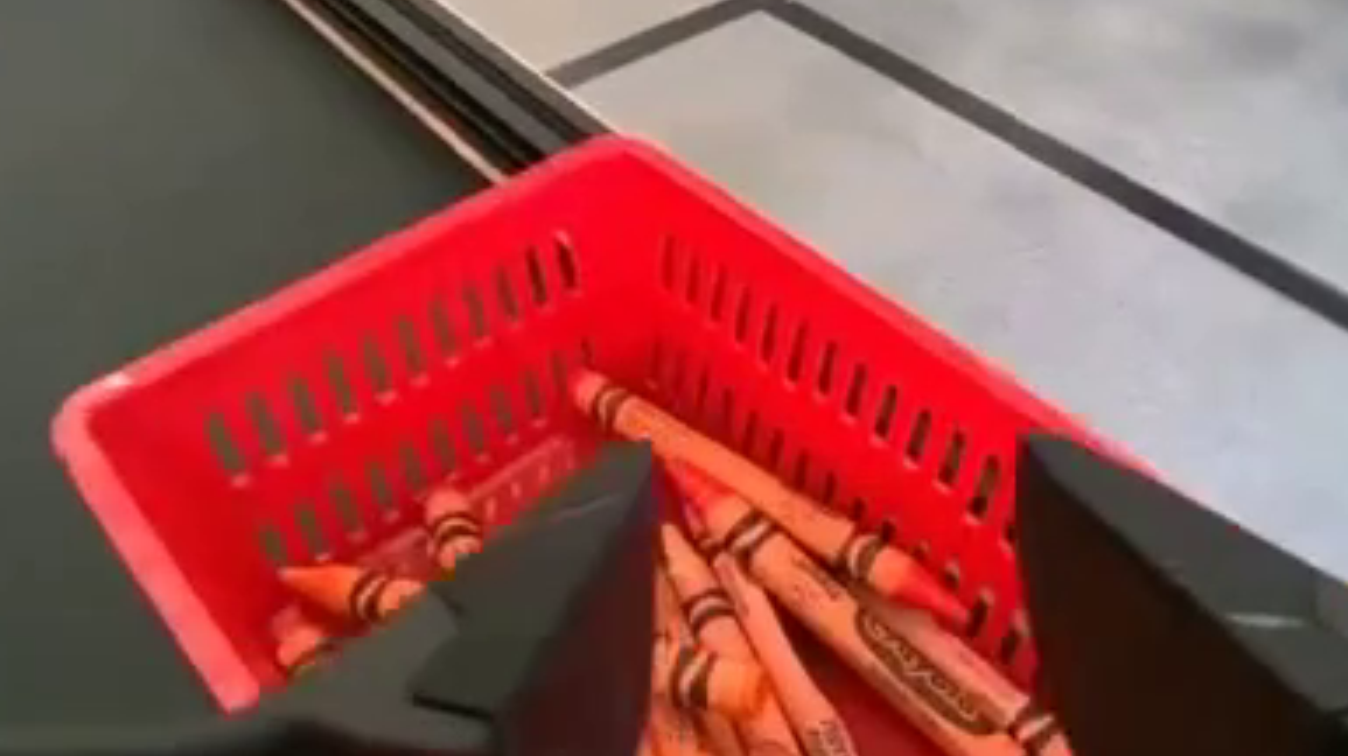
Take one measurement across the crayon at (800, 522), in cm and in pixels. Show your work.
True size ≈ 9.0 cm
Opposite edges: (571, 388), (963, 618)
Size in the image = √((963 - 571)² + (618 - 388)²) = 454 px
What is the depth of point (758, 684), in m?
0.181
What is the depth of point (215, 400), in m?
0.182
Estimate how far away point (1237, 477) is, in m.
1.294
